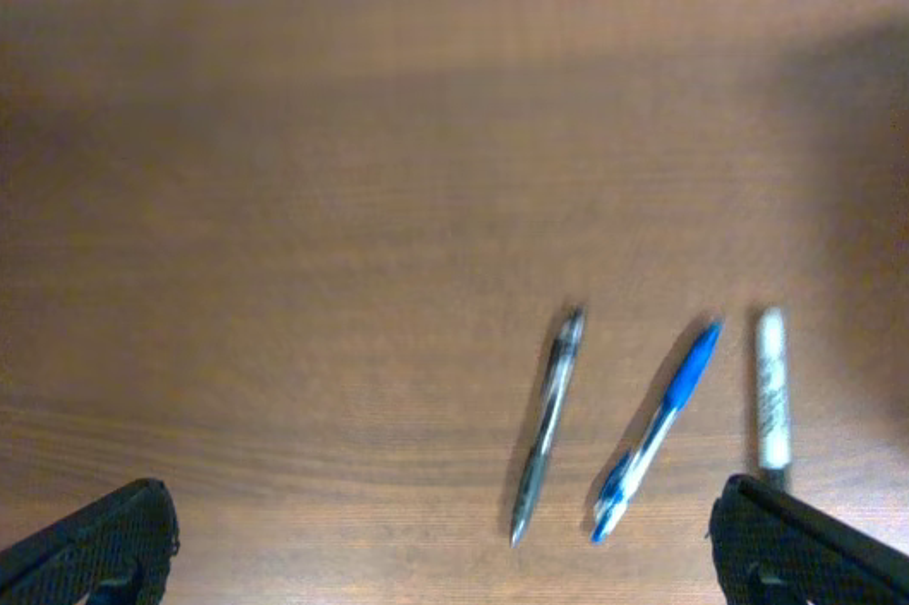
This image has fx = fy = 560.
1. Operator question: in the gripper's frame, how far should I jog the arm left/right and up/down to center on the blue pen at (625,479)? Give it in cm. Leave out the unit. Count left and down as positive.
(-9.8, 15.0)
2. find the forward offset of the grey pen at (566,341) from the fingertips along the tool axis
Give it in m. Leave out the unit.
0.211
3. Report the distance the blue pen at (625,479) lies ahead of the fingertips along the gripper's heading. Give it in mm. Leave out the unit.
168
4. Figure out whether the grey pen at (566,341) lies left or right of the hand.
right
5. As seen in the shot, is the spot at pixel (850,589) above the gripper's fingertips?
no
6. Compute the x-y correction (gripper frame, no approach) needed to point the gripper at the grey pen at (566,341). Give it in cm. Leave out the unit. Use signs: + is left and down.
(-6.7, 8.6)
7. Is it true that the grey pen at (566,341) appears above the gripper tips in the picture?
yes
